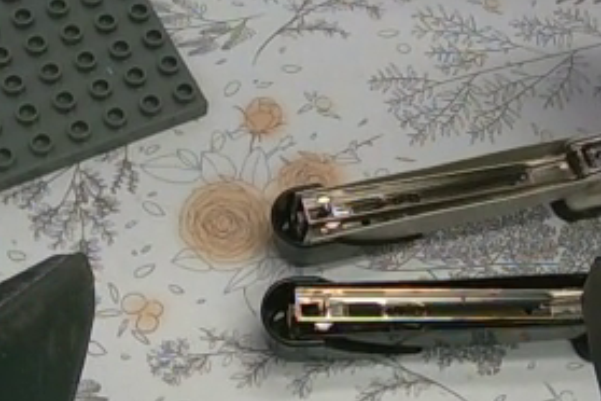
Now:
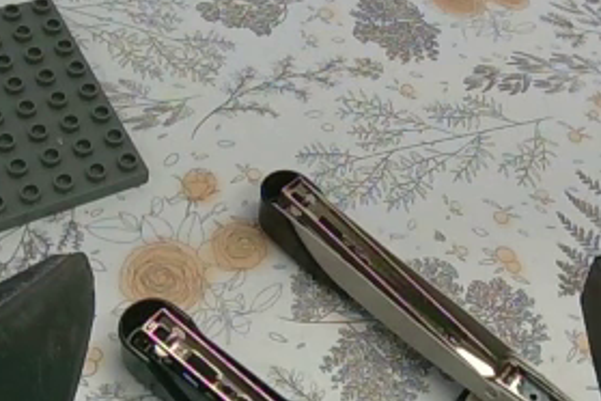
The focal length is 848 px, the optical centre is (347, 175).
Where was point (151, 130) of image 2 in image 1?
[209, 55]
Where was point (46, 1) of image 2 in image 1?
out of view
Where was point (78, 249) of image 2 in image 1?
[134, 190]
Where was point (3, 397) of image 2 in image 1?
on the gripper
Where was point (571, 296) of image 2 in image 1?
out of view
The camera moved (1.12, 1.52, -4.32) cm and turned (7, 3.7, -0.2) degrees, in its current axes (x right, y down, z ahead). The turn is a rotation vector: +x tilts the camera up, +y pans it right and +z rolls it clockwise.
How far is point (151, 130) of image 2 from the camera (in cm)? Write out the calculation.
In image 1: (209, 55)
Lens distortion: small
With the camera's turn undone = (209, 55) rotated by (-7, -3.7, 0.2) degrees = (154, 158)
Disparity in y = 158 − 130 = 28 px
Pixels from centre = 158 − 175 = -17 px
Depth = (focal length × move down − pixels from centre × move ahead) ÷ disparity = (848 × 1.52 − (-17) × (-4.32)) ÷ 28 = (1288.96 − 73.44) ÷ 28 = 1215.52 ÷ 28 = 43.4 cm
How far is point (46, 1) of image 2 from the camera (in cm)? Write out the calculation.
In image 1: out of view, so can't triangulate
Depth ≈ 45.5 cm
